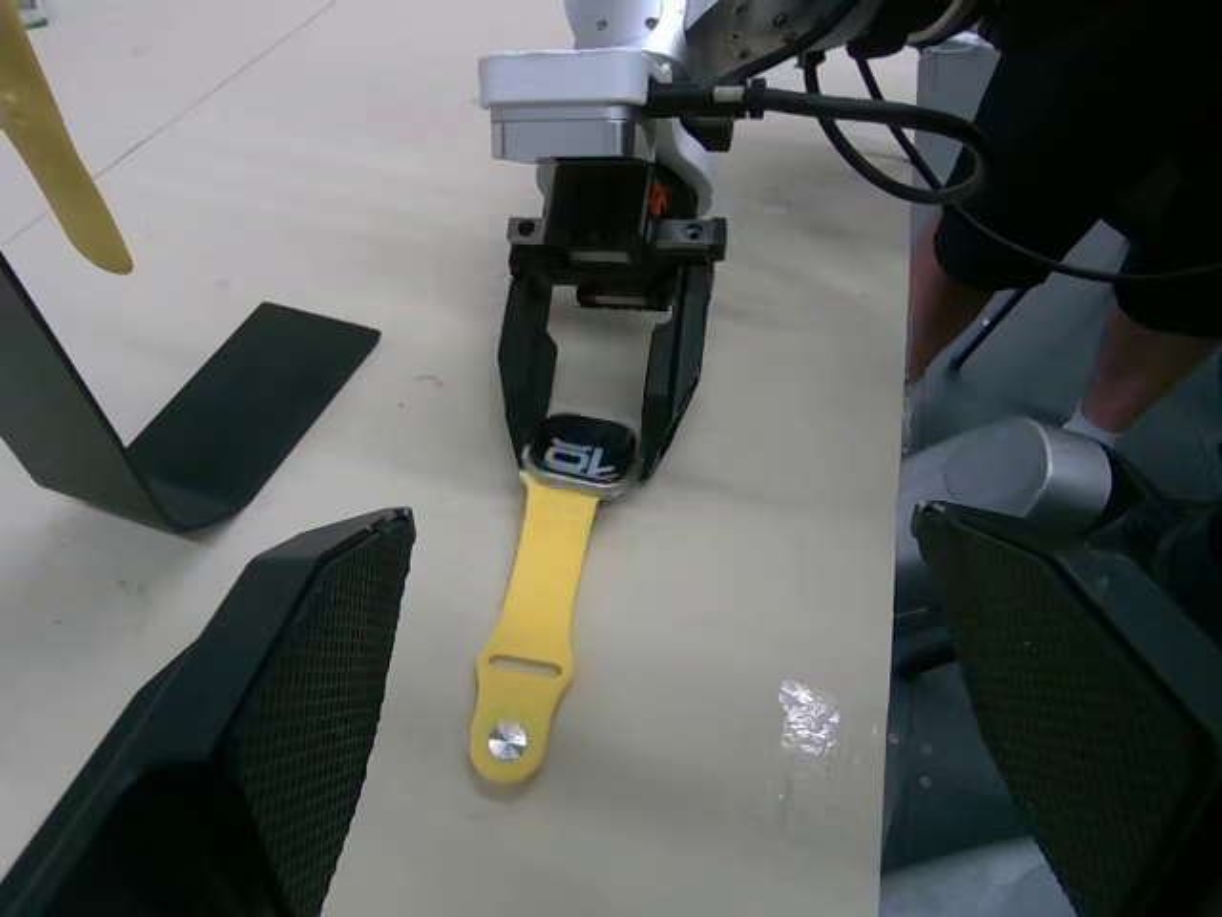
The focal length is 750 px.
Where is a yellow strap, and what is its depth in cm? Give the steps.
Pixel: (524, 667)
Endpoints: (496, 782), (568, 491)
Size in the image = sqrt((568 - 496)^2 + (782 - 491)^2) = 300 px
Physical size: about 9.5 cm
Depth = focal length * physical size / size in the image = 750 * 9.5 / 300 = 23.8 cm
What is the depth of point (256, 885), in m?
0.062
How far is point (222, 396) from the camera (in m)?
0.287
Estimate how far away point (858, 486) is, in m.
0.270
